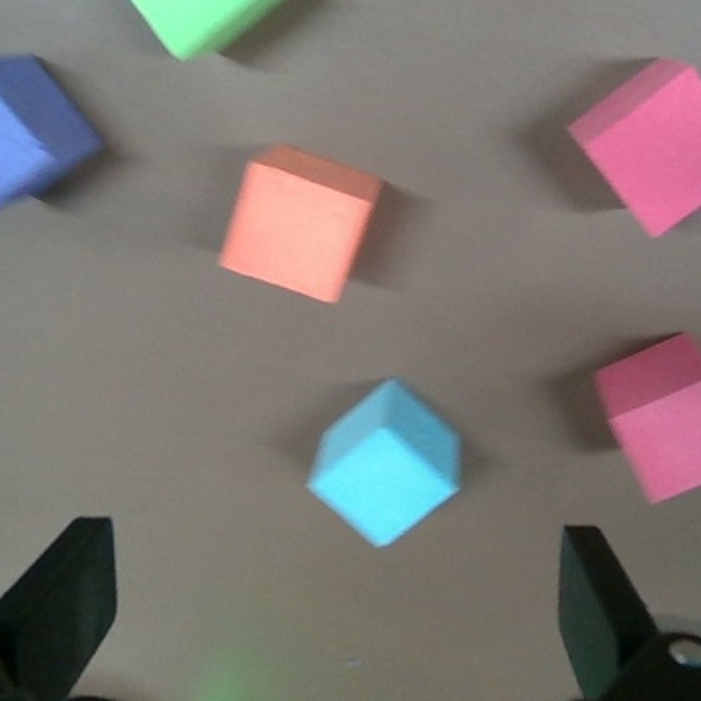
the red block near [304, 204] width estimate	6.5 cm
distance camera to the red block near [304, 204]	38.7 cm
